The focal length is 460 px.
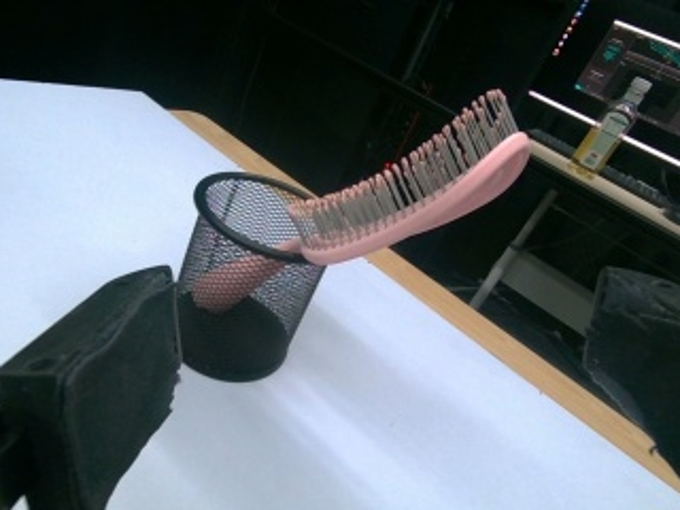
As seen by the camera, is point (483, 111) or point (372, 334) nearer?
point (483, 111)

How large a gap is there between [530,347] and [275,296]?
1812 mm

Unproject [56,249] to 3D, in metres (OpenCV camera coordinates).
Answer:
(-0.192, -0.004, 0.312)

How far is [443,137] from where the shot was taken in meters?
0.19

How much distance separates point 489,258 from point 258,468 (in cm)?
158.2

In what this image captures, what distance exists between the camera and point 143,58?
52.20 inches

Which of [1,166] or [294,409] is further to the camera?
[1,166]

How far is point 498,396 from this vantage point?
0.38m

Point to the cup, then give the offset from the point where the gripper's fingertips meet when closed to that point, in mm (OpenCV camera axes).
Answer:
(243,281), offset (-60, 7, 131)

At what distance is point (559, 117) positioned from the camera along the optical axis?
150.2 cm

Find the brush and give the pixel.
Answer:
(413, 192)

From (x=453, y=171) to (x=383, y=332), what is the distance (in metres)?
0.22

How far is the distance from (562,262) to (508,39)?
86.3cm

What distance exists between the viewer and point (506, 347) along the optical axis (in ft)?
1.60

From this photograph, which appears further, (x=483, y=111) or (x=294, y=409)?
(x=294, y=409)

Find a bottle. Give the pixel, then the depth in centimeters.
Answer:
(606,132), 110.0 centimeters

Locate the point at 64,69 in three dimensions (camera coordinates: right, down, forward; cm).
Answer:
(-71.9, -48.7, 120.0)

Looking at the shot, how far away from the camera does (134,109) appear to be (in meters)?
0.56

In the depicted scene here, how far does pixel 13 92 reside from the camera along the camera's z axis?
18.47 inches

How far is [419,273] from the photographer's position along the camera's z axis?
0.55 m

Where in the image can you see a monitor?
[659, 75]
